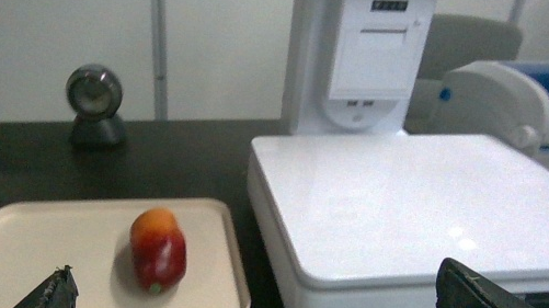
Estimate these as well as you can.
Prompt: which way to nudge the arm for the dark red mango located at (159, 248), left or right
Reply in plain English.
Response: The lateral correction needed for the dark red mango located at (159, 248) is to the left.

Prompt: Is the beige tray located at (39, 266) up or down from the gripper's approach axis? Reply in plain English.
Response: To aim directly at the beige tray located at (39, 266), the end effector must shift, in its own frame, down.

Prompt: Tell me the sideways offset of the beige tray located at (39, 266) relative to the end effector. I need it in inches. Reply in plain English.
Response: Measured left/right from the fingertips, the beige tray located at (39, 266) sits 8.0in to the left.

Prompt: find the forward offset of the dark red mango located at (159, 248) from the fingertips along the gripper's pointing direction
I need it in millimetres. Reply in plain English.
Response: The dark red mango located at (159, 248) lies ahead of the gripper tips, along the gripper axis, by 272mm.

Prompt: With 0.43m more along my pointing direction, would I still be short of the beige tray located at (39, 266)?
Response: No.

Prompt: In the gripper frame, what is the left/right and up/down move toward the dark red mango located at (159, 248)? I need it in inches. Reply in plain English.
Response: To center the dark red mango located at (159, 248) on the tool axis, the gripper moves 2.5in to the left and 8.1in down.

